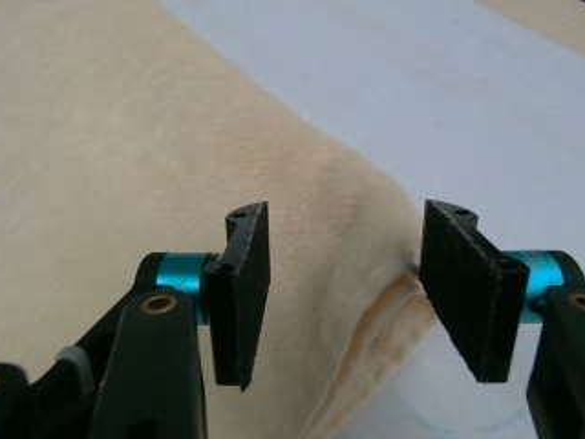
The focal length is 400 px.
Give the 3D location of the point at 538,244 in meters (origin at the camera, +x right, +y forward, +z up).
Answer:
(0.102, 0.162, -0.010)

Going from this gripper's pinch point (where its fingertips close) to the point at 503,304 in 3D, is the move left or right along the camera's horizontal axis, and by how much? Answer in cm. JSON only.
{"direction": "right", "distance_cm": 2.7}

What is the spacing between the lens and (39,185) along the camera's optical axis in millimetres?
192

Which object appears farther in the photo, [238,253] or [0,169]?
[0,169]

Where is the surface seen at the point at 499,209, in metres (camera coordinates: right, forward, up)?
(0.091, 0.171, 0.004)

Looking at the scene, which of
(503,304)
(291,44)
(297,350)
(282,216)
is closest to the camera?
(503,304)

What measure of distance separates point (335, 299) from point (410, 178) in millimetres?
73

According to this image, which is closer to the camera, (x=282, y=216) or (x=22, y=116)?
(x=282, y=216)

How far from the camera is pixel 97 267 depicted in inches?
6.64

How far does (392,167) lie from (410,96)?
0.048 m

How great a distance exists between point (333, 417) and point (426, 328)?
45 mm

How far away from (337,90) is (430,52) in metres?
0.061

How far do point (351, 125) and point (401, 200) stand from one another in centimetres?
5.3

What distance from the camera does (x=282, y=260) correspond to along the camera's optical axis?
16.5 cm

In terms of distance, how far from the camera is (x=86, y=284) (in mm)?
165

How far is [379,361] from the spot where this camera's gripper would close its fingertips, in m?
0.050

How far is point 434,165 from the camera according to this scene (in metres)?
0.184

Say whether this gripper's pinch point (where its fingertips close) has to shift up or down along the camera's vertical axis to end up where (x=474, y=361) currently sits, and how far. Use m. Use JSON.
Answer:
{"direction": "down", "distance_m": 0.023}

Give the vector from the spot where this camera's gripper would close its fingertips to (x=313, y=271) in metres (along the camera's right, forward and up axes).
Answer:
(-0.004, 0.049, -0.015)

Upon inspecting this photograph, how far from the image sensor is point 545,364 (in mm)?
69

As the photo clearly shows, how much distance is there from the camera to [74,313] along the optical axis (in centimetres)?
16.0

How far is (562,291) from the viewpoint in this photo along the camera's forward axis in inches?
2.70

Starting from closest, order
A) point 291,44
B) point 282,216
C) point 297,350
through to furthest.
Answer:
point 297,350 → point 282,216 → point 291,44

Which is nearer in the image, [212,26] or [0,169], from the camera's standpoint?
[0,169]

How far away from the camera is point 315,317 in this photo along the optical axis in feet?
0.491

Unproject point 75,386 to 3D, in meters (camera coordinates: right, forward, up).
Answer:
(-0.034, 0.064, -0.027)
